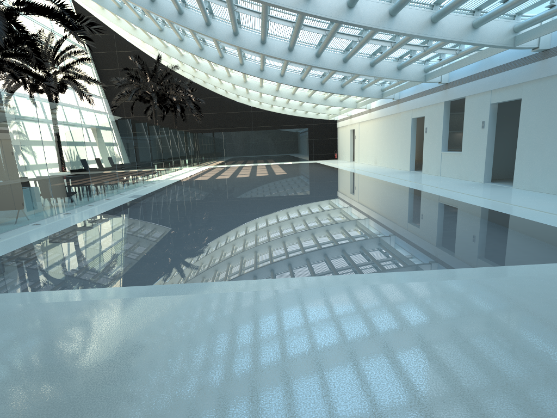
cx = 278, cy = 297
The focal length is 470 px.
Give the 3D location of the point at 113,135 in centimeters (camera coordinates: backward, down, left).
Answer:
(-1664, -566, 577)

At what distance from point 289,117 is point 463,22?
31.0 metres

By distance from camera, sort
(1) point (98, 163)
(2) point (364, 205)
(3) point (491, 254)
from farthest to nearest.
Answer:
(1) point (98, 163) > (2) point (364, 205) > (3) point (491, 254)

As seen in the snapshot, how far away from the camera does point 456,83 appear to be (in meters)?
16.0

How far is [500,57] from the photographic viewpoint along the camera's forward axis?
13044 mm

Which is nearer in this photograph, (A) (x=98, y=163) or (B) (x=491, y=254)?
(B) (x=491, y=254)

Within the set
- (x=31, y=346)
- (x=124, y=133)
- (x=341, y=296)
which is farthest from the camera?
(x=124, y=133)

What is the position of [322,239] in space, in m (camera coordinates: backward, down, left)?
(-7.35, -0.89, -0.69)

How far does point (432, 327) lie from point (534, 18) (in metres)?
9.72

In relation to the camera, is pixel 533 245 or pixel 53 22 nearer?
pixel 533 245

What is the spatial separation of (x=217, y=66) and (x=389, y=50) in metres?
16.1

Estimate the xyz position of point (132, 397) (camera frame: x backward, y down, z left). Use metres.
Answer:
(-2.79, 0.59, 0.86)

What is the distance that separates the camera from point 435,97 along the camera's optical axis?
17890 mm

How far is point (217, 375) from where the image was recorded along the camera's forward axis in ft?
9.90

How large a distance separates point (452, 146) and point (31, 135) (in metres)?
15.4

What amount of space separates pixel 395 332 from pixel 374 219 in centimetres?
588

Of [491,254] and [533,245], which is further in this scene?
[533,245]

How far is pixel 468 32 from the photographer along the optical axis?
10.7 m

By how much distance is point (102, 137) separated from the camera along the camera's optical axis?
50.5 ft

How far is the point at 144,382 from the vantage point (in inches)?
117

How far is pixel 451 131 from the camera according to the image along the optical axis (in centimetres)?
1850

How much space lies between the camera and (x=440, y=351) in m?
3.20

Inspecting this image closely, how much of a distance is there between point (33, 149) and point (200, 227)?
4770mm
